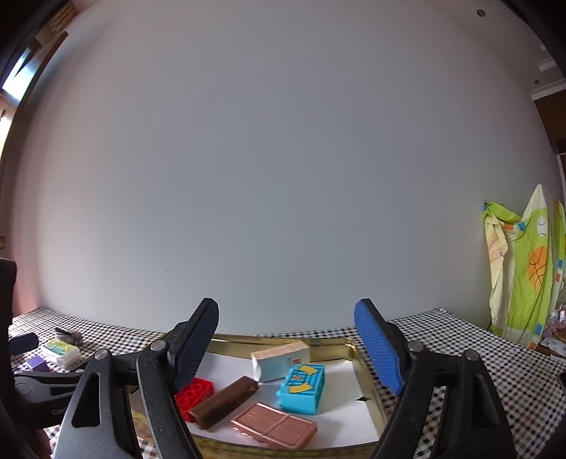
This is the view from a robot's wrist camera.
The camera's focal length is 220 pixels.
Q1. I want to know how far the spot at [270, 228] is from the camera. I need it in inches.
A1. 15.9 in.

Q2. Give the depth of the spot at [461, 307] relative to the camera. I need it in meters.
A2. 0.489 m.

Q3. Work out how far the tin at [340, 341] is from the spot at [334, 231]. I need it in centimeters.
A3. 20.9 cm.

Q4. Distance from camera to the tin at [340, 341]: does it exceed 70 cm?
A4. No.

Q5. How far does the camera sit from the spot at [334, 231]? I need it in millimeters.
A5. 418 mm.

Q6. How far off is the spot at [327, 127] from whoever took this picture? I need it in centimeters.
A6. 39.6 cm.

